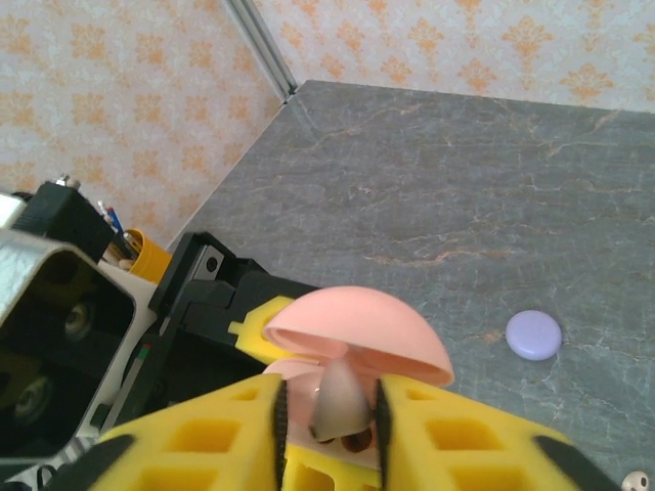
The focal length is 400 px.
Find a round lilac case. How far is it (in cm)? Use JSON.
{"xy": [534, 333], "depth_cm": 38.2}
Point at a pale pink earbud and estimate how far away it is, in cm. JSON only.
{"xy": [338, 400], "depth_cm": 9.2}
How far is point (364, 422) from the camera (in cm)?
9.2
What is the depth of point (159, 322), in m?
0.145
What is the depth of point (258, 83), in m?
0.836
